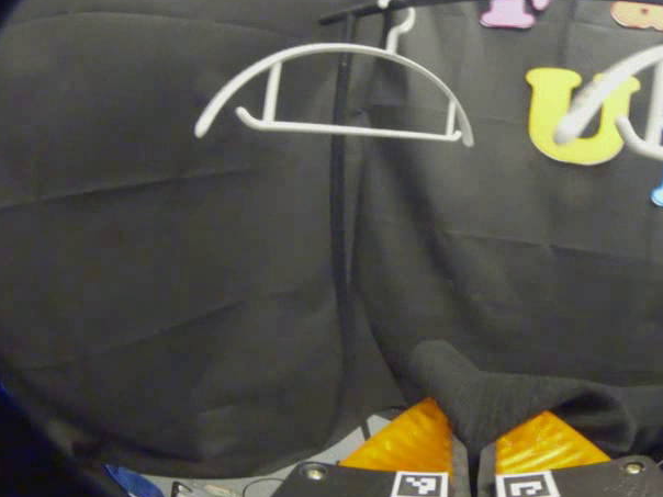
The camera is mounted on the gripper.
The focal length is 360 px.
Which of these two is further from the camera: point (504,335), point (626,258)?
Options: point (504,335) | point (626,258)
point (504,335)

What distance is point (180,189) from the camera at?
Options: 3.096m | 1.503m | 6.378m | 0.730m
0.730m

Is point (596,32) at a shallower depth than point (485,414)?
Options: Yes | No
No

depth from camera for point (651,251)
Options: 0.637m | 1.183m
0.637m

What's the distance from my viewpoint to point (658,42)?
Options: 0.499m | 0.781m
0.499m

